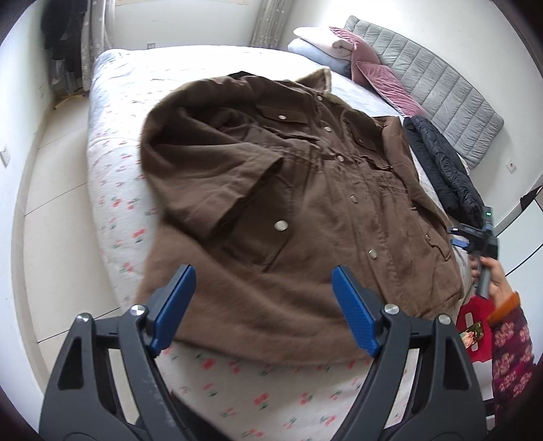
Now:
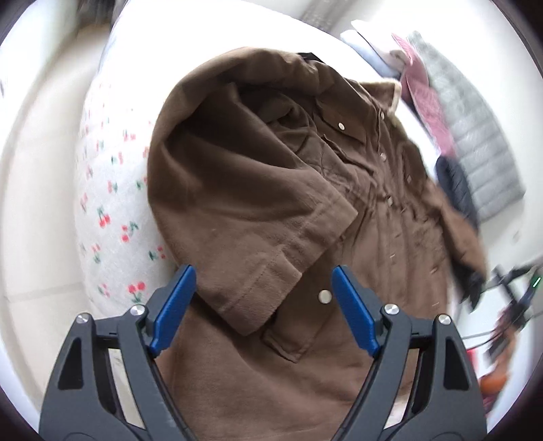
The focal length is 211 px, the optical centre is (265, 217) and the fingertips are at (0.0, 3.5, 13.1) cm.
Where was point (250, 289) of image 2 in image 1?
[204, 205]
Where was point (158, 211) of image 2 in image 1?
[150, 178]
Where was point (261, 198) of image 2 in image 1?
[211, 164]
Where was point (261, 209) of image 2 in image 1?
[212, 170]
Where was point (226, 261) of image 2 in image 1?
[190, 195]
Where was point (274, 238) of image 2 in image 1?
[221, 182]
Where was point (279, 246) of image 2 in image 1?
[225, 185]
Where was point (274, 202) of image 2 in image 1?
[219, 163]
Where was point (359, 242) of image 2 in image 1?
[309, 188]
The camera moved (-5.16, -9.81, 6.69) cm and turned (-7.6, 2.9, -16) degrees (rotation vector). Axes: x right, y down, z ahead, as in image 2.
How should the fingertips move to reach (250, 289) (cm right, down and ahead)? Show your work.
Same point in image 1: (204, 205)
Lens distortion: small
With the camera's turn undone = (204, 205) rotated by (7.6, -2.9, 16) degrees = (201, 158)
Disparity in y = 158 - 289 = -131 px
Pixels from centre = 158 - 217 = -59 px
Depth = (focal length × move down - pixels from centre × move ahead) / disparity = (211 × (-9.81) - (-59) × 6.69) / (-131) = (-2069.91 - (-394.71)) / (-131) = -1675.2 / (-131) = 12.8 cm
Right of the camera ≈ -1.0 cm
Down from the camera ≈ 4.6 cm
Offset = (right, down, depth) - fingertips = (-1.0, 4.6, 12.8) - (0.0, 3.5, 13.1) = (-1.0, 1.1, -0.3) cm
Between the fingers? maybe
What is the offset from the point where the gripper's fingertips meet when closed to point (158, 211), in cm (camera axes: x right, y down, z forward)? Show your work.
Same point in image 1: (150, 178)
Lens distortion: too large to triangulate
Depth ≈ 13.6 cm
Right of the camera ≈ -7.6 cm
Down from the camera ≈ -0.4 cm
Offset = (right, down, depth) - fingertips = (-7.6, -0.4, 13.6) - (0.0, 3.5, 13.1) = (-7.6, -3.9, 0.5) cm
Between the fingers? no
